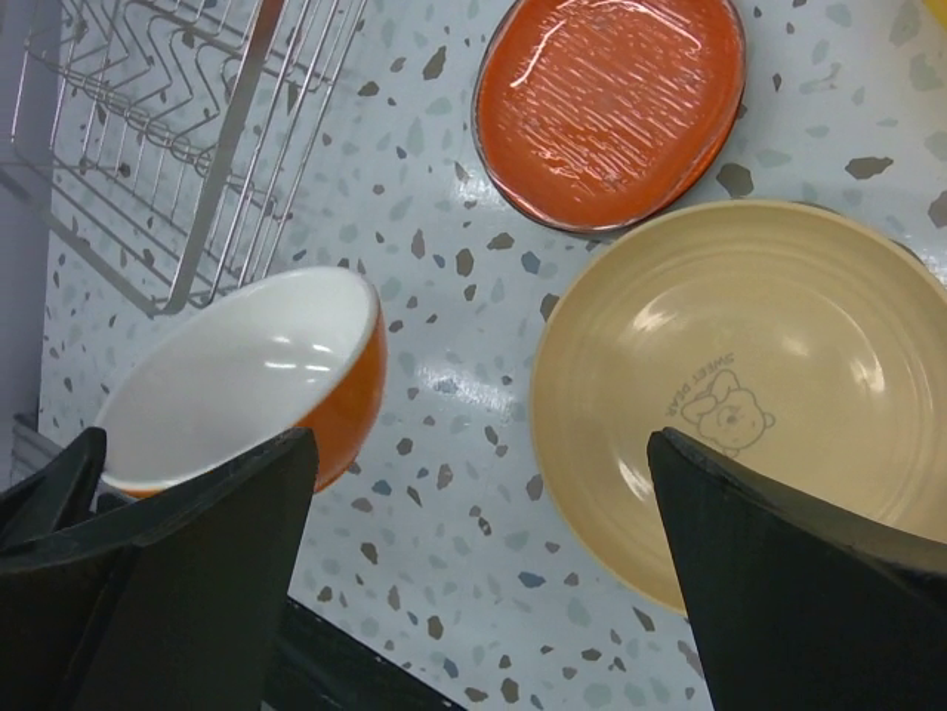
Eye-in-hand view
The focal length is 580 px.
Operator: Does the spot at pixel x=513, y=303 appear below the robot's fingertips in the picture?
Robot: no
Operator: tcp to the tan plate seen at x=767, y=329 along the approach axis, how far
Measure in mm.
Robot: 111 mm
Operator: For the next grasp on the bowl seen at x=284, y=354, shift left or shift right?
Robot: left
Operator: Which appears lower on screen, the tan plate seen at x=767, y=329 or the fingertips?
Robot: the fingertips
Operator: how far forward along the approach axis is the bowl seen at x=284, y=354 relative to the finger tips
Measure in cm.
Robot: 8.9 cm
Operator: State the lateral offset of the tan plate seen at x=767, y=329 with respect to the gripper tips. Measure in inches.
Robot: right 5.4 in
